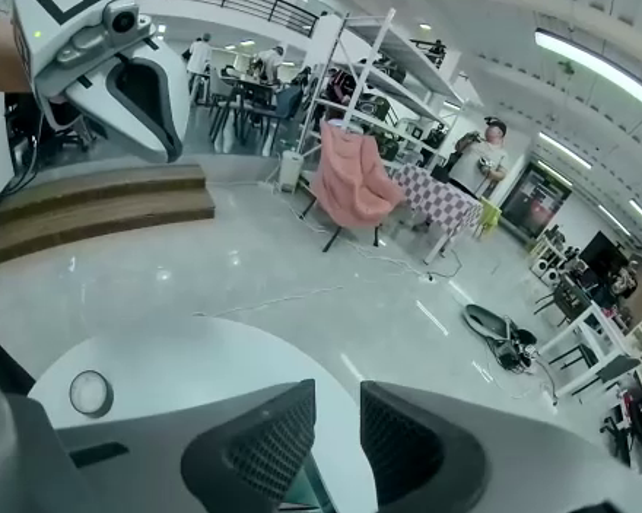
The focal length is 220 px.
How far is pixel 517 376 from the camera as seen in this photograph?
84.03 inches

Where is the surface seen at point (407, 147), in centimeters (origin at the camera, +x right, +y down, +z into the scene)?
(220.5, -285.5, 522.3)

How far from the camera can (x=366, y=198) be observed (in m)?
2.849

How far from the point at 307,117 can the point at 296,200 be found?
1.545 meters

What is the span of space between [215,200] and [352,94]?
2773mm

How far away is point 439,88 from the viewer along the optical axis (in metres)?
4.027

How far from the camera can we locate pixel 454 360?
6.966ft

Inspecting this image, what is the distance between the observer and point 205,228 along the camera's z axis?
257.1cm

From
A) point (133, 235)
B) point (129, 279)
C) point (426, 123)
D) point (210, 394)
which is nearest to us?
point (210, 394)

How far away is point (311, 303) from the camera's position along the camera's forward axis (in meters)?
2.203

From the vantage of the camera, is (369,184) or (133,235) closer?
(133,235)

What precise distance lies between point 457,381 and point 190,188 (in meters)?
4.084

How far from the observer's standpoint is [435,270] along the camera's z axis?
11.681ft

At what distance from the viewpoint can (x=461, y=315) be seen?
2819mm

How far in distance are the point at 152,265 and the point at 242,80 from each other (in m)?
4.552

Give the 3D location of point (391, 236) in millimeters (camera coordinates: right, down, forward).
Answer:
(1304, -375, 3962)

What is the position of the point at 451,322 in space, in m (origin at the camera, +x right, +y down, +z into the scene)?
(1.770, 0.886, 2.625)

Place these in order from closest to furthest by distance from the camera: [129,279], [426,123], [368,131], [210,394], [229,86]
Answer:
1. [210,394]
2. [129,279]
3. [229,86]
4. [368,131]
5. [426,123]

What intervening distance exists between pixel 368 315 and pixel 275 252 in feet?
4.285

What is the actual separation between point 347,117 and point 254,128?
10.278ft

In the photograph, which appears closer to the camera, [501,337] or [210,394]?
[210,394]

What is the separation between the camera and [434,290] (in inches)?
120.45

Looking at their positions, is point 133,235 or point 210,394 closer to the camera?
point 210,394
